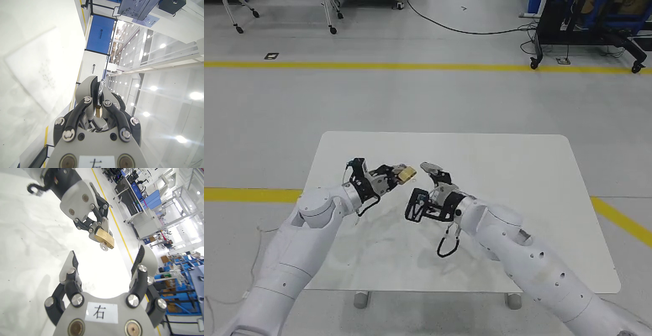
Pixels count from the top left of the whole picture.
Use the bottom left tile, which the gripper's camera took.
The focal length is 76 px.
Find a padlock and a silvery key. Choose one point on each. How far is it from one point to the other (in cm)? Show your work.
Padlock: at (104, 238), depth ≈ 16.0 cm
Silvery key: at (103, 246), depth ≈ 17.3 cm
Difference in the image plane ≈ 1.6 cm
Depth difference = 17.3 − 16.0 = 1.3 cm
Straight-line distance = √(difference in the image plane² + depth difference²) = √(1.6² + 1.3²) = 2.1 cm
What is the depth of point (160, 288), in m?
1.885
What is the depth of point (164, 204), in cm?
246.7
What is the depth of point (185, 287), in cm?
211.9
